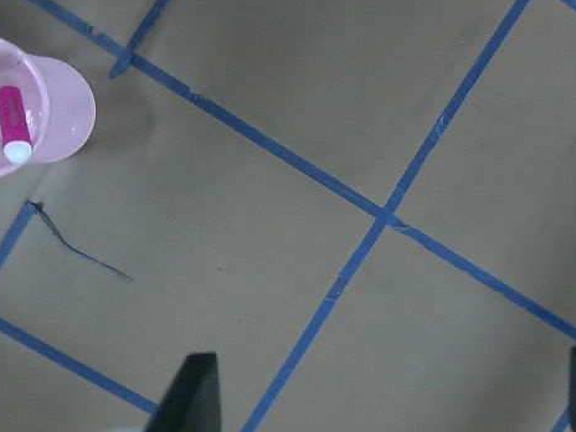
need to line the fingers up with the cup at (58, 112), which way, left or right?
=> Left
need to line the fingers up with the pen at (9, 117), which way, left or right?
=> Left
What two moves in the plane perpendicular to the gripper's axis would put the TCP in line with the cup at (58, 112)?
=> 20.6 centimeters left and 6.1 centimeters up
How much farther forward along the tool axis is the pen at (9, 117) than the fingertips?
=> 21.8 centimeters
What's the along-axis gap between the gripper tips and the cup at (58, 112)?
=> 23.5 centimeters
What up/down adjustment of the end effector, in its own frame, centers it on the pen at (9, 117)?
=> 5.8 centimeters up
